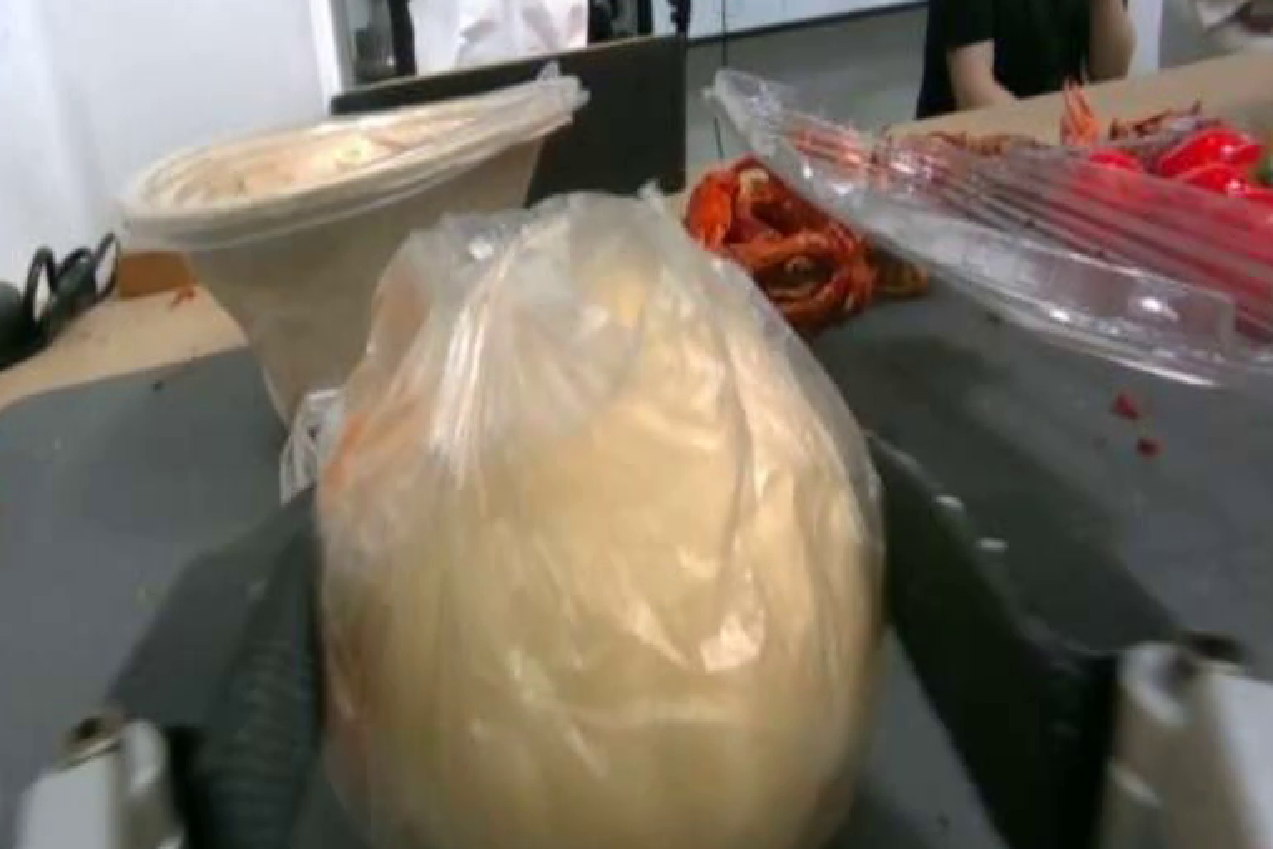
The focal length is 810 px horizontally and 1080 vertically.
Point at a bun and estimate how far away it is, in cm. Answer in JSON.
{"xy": [597, 574], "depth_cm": 10.0}
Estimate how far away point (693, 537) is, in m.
0.102
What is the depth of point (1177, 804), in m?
0.077
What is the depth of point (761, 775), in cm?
9.9
